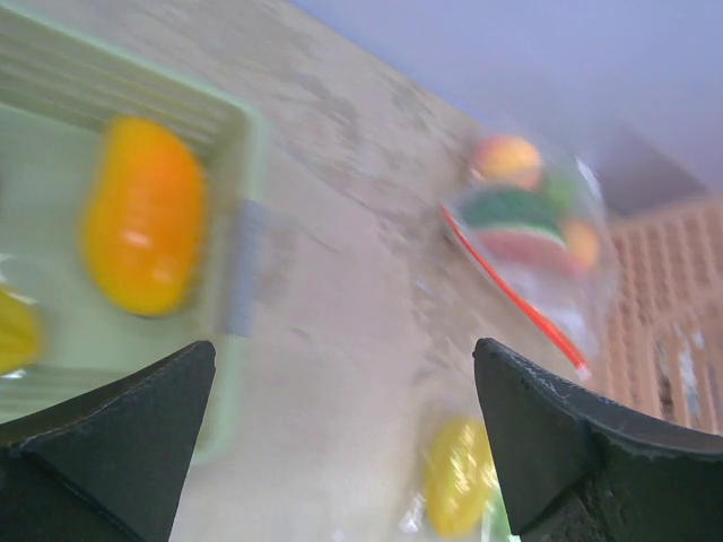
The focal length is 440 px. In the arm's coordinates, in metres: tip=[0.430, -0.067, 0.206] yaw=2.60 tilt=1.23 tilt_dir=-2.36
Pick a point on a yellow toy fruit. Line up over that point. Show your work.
Yellow toy fruit: pixel (144, 220)
Going straight down, the gripper lands at: (235, 373)
Gap right in the image ≈ -0.052 m
Gap up in the image ≈ 0.083 m
Image right, in the arm's axes = (cos(yaw), sin(yaw)) = (cos(2.60), sin(2.60)) = (-0.857, 0.516)
Image up, in the arm's axes = (-sin(yaw), cos(yaw)) = (-0.516, -0.857)
Move = gap right · image right + gap up · image up = -0.052 · (-0.857, 0.516) + 0.083 · (-0.516, -0.857) = (0.002, -0.098) m
New position = tip + move = (0.430, -0.067) + (0.002, -0.098) = (0.432, -0.165) m
Distance to move = √(0.002² + (-0.098)²) = 0.098 m
Lined up before moving (within 0.02 m)? 0.098 ≥ 0.02, so no
